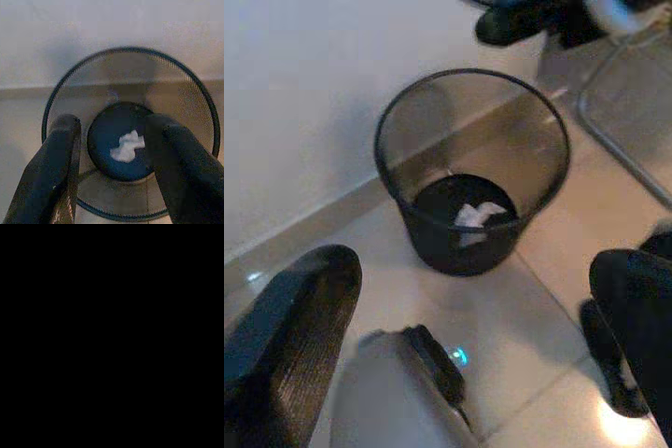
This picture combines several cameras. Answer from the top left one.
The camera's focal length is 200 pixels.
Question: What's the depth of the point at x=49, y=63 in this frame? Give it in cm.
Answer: 37.2 cm

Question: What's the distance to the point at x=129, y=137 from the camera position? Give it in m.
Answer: 0.556 m

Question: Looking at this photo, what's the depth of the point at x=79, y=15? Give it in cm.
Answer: 25.3 cm

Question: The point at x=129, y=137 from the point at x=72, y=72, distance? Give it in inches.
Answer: 10.8 in

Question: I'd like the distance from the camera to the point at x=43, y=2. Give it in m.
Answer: 0.232 m

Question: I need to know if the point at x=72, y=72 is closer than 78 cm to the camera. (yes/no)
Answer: Yes

